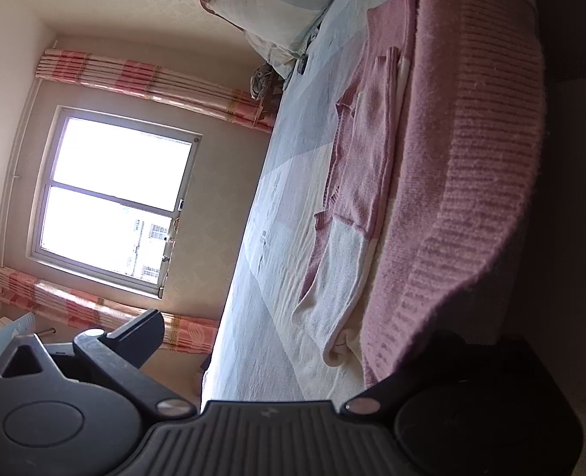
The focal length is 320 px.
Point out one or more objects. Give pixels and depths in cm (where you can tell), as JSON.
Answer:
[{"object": "window", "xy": [116, 196]}, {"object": "sweater", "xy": [341, 291], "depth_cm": 36.0}, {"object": "bed", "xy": [281, 204]}]

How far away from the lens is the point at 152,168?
8.178 feet

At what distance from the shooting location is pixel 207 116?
2.44 meters

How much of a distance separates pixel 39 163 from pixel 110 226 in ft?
3.03

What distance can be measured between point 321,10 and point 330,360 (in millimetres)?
1042

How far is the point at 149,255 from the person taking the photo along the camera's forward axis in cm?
257.6

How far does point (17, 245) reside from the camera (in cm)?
217.2

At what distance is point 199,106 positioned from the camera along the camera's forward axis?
2.29 meters

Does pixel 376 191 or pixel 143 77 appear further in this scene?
pixel 143 77

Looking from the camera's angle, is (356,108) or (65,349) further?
(356,108)

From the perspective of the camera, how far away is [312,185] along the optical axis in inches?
24.22

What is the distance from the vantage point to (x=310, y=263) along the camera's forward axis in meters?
0.50

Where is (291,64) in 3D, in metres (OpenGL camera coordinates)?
(0.002, 0.839, -1.399)

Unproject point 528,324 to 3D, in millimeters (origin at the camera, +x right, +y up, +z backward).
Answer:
(129, -47, -137)

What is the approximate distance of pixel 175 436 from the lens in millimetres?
51

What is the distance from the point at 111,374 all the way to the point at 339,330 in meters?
0.27

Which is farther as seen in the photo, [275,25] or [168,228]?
[168,228]

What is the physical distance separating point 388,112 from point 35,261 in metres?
3.11
